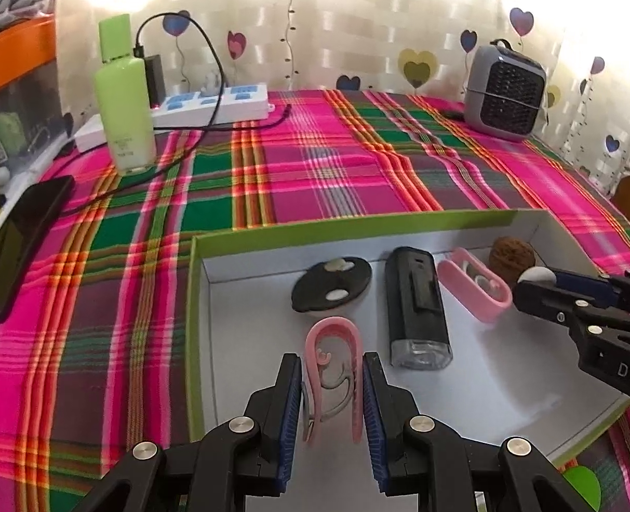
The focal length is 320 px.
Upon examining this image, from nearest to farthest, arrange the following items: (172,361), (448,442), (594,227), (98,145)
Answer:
(448,442)
(172,361)
(594,227)
(98,145)

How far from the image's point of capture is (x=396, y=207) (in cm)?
23.3

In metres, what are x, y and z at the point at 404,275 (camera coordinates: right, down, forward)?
(0.045, 0.010, 0.156)

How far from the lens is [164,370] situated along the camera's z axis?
136mm

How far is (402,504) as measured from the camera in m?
0.096

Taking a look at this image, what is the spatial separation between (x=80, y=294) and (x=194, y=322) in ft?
0.358

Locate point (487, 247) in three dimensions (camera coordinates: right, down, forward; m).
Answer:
(0.118, -0.008, 0.197)

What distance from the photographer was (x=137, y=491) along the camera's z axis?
0.152 feet

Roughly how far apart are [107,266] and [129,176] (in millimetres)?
120

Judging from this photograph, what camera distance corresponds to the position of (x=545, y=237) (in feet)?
0.640

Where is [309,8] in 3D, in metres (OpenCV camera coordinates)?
(-0.013, -0.370, 0.373)

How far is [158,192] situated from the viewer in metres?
0.238

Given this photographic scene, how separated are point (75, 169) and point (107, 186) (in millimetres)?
98

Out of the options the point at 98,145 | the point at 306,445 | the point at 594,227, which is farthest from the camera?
the point at 98,145

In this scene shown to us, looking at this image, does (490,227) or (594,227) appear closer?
(490,227)

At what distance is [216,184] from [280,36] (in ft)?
1.040

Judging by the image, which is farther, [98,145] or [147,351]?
[98,145]

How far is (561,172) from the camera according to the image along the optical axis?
1.104 feet

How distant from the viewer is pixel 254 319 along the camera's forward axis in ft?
0.518

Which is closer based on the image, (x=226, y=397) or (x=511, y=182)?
(x=226, y=397)

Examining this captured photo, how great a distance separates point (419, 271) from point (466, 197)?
136 mm

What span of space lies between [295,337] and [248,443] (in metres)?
0.085

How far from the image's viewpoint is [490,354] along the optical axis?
0.147 meters
